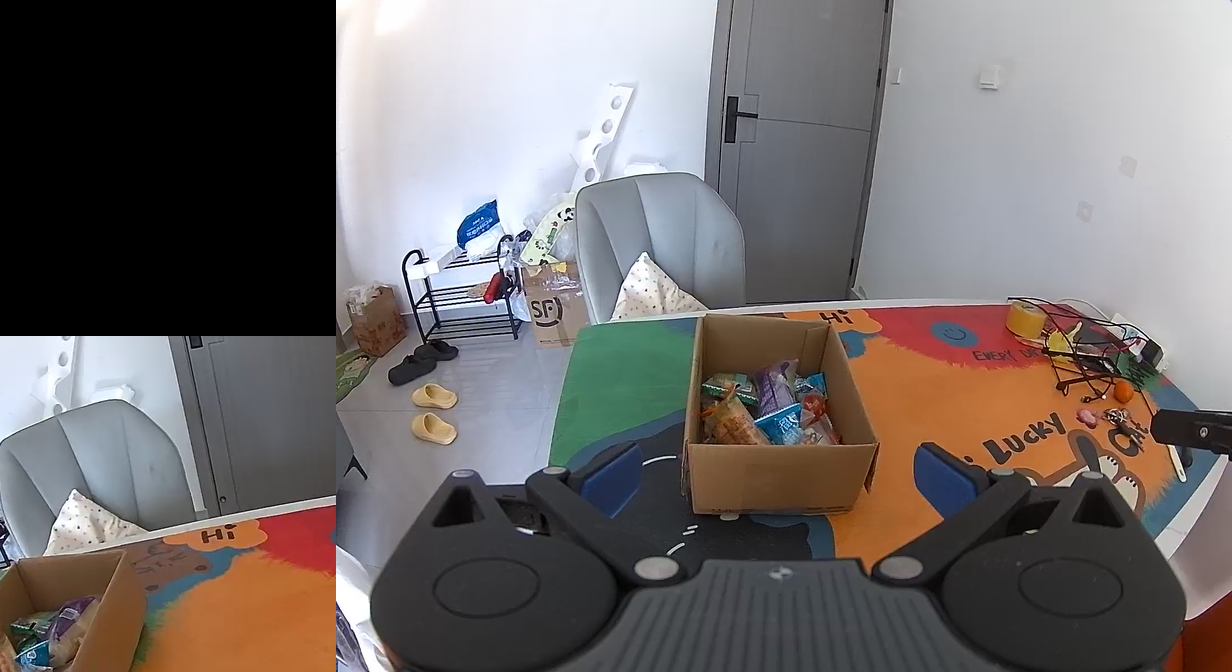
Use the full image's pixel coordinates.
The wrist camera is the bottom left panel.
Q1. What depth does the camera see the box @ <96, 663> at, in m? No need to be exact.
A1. 0.37m

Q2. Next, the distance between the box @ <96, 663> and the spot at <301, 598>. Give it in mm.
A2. 249mm

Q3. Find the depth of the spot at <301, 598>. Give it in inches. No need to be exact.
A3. 19in

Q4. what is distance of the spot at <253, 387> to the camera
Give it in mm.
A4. 1941mm

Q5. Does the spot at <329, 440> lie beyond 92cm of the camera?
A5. yes

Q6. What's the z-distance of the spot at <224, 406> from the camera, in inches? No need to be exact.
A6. 78in

